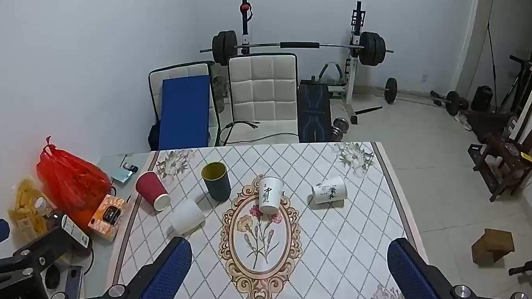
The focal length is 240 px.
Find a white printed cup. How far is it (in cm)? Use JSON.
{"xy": [269, 194], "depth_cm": 64.7}
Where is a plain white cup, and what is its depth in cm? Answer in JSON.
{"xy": [187, 216], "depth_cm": 59.6}
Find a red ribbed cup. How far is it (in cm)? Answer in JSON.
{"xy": [152, 190], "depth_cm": 64.9}
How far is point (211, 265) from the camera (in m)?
0.56
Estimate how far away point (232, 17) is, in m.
1.96
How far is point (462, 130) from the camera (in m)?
2.33
